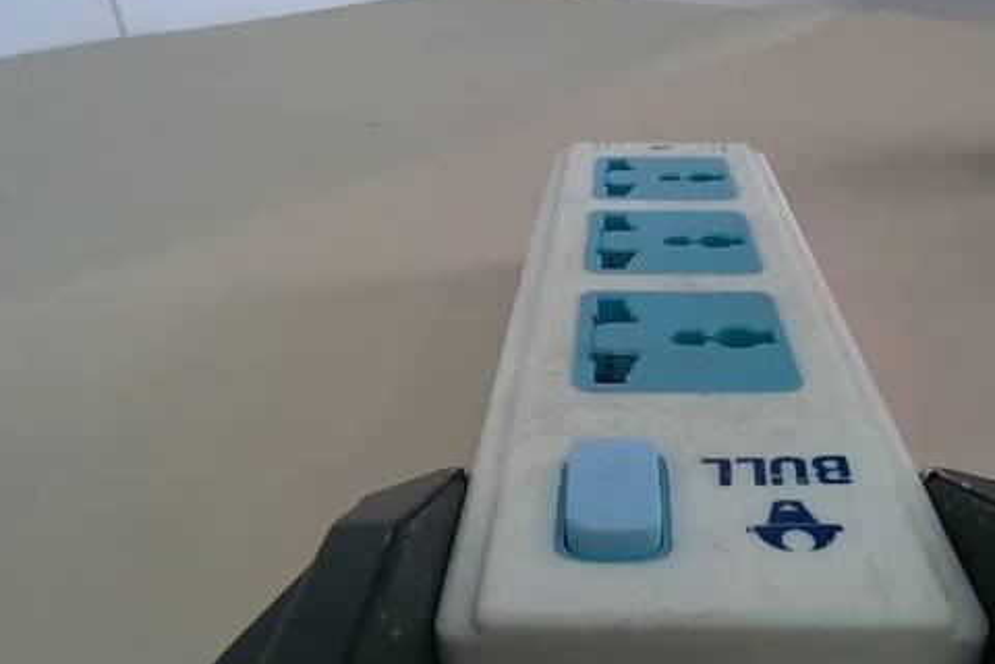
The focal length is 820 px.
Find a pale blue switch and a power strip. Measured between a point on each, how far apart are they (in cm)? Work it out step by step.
Pale blue switch: at (616, 492), depth ≈ 9.0 cm
Power strip: at (703, 575), depth ≈ 8.3 cm
Difference in the image plane ≈ 1.2 cm
Depth difference = 9.0 − 8.3 = 0.7 cm
Total distance = √(difference in the image plane² + depth difference²) = √(1.2² + 0.7²) = 1.4 cm
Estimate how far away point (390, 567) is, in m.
0.073
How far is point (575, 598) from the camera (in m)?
0.081
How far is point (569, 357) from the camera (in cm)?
12.2
